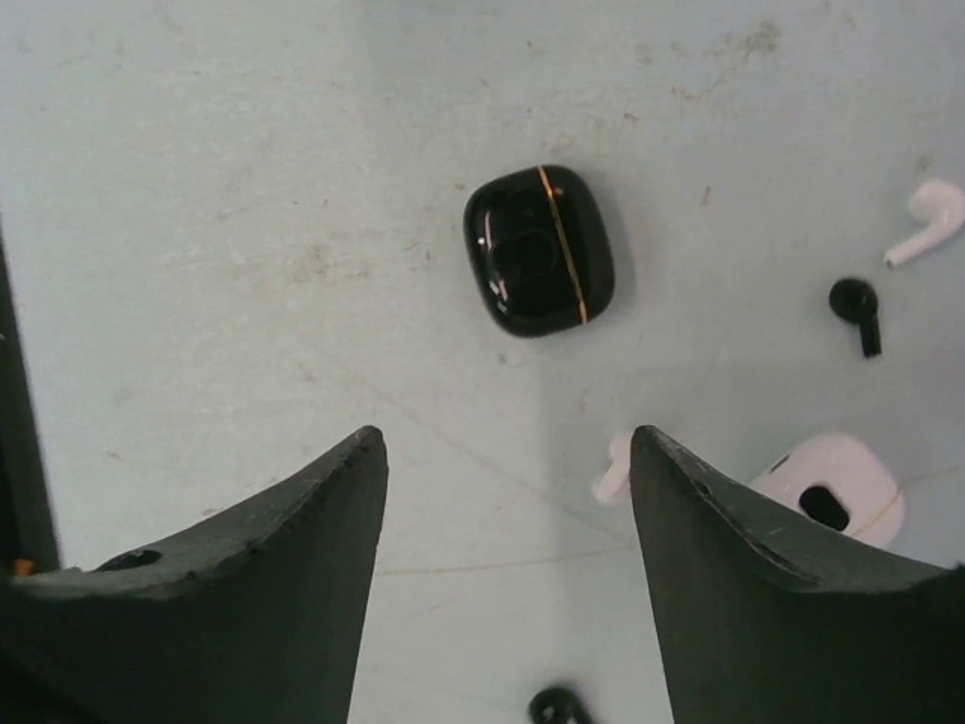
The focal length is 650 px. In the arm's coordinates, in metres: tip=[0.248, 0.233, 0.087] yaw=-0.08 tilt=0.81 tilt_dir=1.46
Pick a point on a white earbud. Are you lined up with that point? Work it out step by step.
White earbud: at (940, 202)
Going straight down, the gripper lands at: (500, 396)
Offset right in the picture ≈ 0.148 m
Offset up in the picture ≈ 0.065 m
Picture right, in the arm's axes = (cos(yaw), sin(yaw)) = (cos(-0.08), sin(-0.08)) = (0.997, -0.080)
Picture up, in the arm's axes = (-sin(yaw), cos(yaw)) = (0.080, 0.997)
Move = offset right × picture right + offset up × picture up = 0.148 × (0.997, -0.080) + 0.065 × (0.080, 0.997) = (0.153, 0.053) m
Target = tip + move = (0.248, 0.233) + (0.153, 0.053) = (0.401, 0.286) m
Distance to move = √(0.153² + 0.053²) = 0.162 m
Lined up (within 0.02 m)? 0.162 ≥ 0.02, so no
